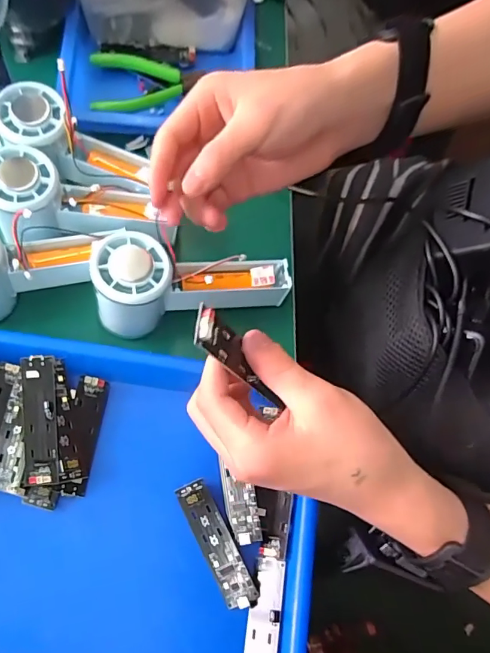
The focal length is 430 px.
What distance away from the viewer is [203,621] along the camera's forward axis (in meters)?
0.261

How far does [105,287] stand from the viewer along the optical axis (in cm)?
30.2

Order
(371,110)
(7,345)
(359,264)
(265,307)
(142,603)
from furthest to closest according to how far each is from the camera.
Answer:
(359,264), (265,307), (371,110), (7,345), (142,603)

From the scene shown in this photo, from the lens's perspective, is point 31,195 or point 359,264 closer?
point 31,195

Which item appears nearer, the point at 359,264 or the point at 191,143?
the point at 191,143

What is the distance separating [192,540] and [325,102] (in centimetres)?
30.1

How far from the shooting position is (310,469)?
0.723 feet

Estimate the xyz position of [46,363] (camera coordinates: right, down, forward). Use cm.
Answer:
(-14.4, 3.0, 29.2)

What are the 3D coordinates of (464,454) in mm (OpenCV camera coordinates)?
(160, 103, 338)

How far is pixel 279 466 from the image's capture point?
21.8 cm

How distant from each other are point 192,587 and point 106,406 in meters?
0.155

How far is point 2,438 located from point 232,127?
249 mm

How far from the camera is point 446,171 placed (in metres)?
0.505

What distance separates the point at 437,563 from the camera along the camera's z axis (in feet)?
0.793

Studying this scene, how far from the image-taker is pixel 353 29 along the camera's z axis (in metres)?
0.757

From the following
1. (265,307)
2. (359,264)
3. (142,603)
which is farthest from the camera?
(359,264)

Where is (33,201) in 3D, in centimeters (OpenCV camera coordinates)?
(-16.1, -8.5, 33.3)

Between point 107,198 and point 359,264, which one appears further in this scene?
point 359,264

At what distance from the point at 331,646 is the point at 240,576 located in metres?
0.767

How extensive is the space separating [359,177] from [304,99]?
19.8 centimetres

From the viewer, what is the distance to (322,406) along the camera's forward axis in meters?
0.231

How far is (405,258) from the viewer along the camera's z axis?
0.383 m

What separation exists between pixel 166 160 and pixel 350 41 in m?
0.552
